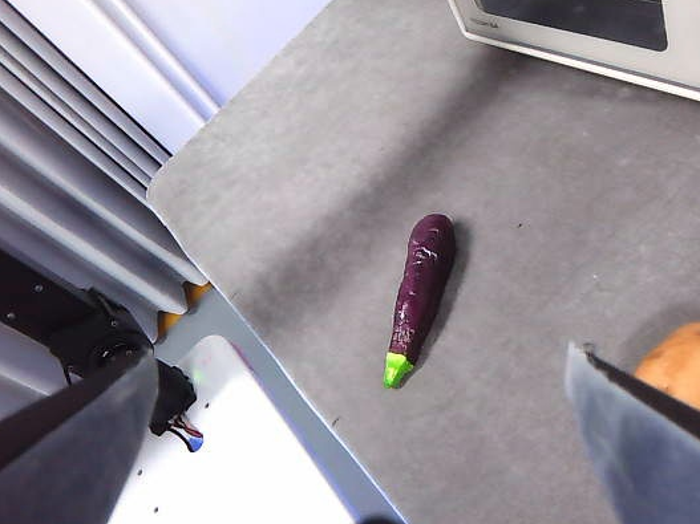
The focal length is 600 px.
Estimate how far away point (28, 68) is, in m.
1.354
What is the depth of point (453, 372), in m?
0.513
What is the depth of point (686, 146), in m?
0.525
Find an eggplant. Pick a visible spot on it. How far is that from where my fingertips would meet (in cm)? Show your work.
Where the fingertips would meet: at (369, 363), depth: about 13.4 cm
Eggplant: at (429, 263), depth: about 54.4 cm
Forward = object depth - fingertip depth = 54.4 - 13.4 = 41.0 cm
Right of the fingertips: about 5.4 cm
Down from the fingertips: about -1.2 cm
Total distance = sqrt(forward^2 + right^2 + down^2) = sqrt(41.0^2 + 5.4^2 + (-1.2)^2) = 41.4 cm
